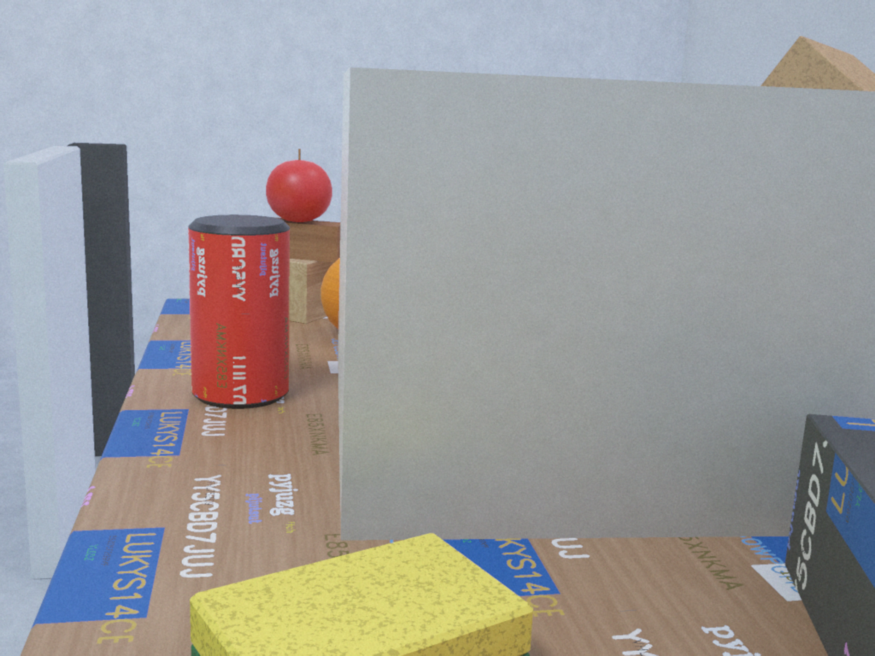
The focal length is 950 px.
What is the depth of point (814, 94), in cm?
42.9
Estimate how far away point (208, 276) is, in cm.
61.1
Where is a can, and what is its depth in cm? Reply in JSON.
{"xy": [239, 309], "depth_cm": 61.4}
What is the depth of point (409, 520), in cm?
46.0
